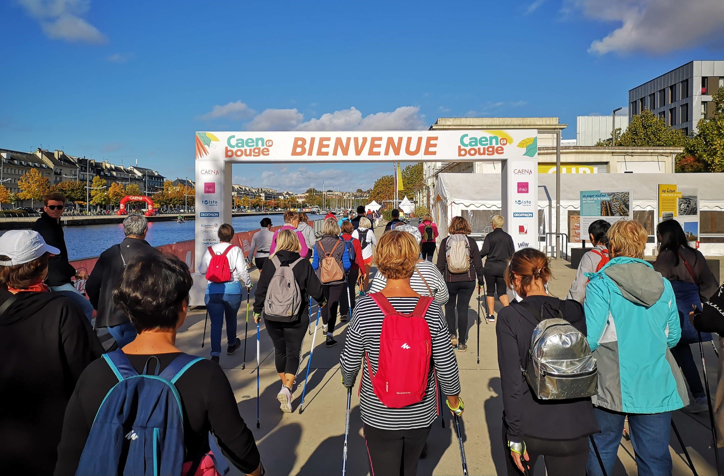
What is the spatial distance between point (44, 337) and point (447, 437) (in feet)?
11.1

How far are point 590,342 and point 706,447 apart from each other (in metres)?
2.35

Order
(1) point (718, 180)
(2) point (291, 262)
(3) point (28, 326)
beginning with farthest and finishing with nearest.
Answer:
1. (1) point (718, 180)
2. (2) point (291, 262)
3. (3) point (28, 326)

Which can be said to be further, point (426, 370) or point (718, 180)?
point (718, 180)

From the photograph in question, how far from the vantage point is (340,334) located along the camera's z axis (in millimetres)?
8055

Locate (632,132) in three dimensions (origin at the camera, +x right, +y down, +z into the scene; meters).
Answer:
(24.67, -9.65, 41.56)

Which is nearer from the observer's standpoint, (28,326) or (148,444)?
(148,444)

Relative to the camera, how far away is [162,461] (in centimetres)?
148

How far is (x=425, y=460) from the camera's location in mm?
3805

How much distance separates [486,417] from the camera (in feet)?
15.2

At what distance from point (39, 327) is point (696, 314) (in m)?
4.02

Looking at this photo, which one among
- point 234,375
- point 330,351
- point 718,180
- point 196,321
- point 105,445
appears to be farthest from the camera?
point 718,180

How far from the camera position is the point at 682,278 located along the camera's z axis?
15.2 ft

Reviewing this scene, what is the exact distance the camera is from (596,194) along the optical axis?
16594 mm

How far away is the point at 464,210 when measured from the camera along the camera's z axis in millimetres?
21203

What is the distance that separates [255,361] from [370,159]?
17.7 feet

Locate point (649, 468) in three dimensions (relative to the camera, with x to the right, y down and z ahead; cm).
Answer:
(179, 143, 283)

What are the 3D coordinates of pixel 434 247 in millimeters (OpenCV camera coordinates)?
(1954, 243, 12188)

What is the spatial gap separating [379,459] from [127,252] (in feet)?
11.1

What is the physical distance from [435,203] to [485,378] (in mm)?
24231

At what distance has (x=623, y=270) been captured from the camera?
2.79m

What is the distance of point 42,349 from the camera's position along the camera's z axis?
2160 mm

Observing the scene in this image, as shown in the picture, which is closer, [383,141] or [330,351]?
[330,351]
